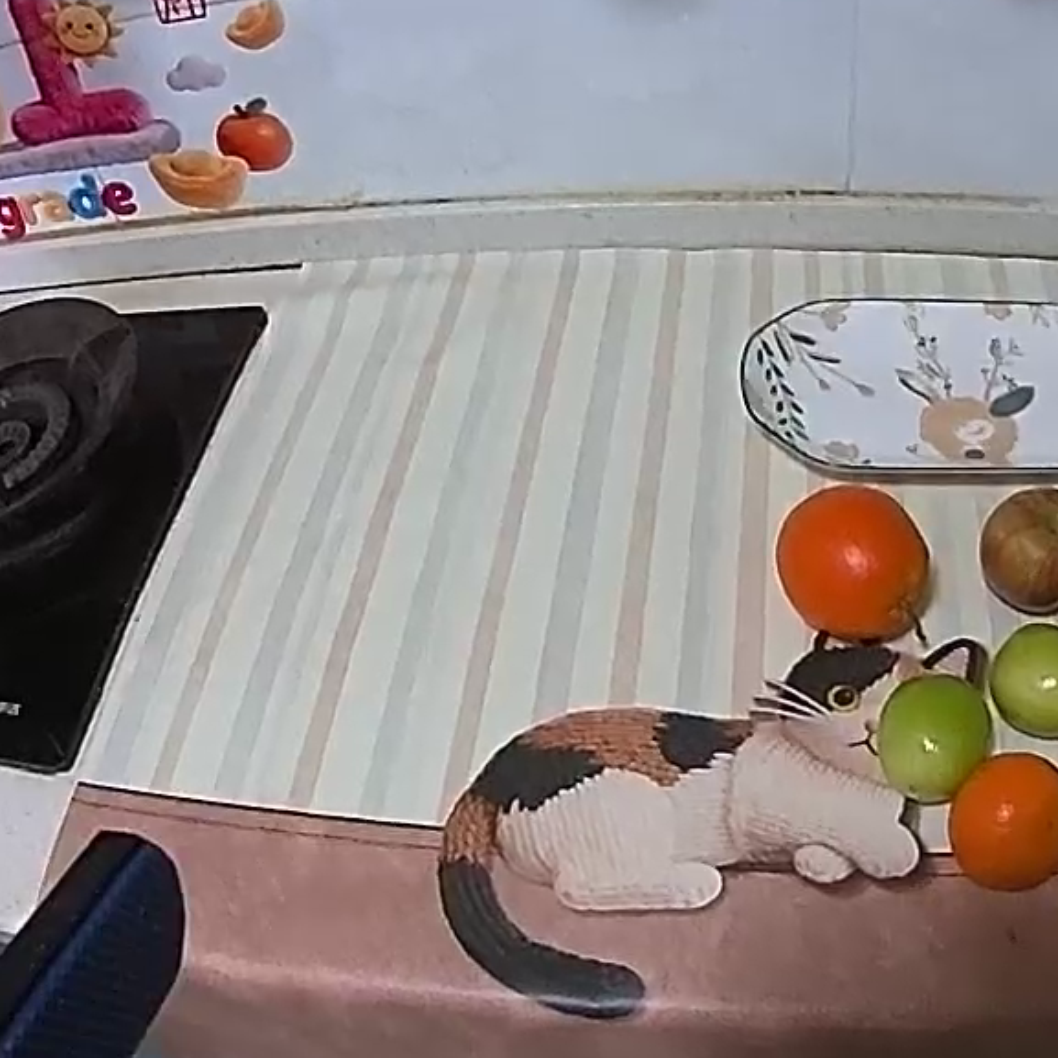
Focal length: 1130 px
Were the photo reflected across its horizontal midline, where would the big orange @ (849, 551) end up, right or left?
right
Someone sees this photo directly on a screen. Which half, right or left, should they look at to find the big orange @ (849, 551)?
right
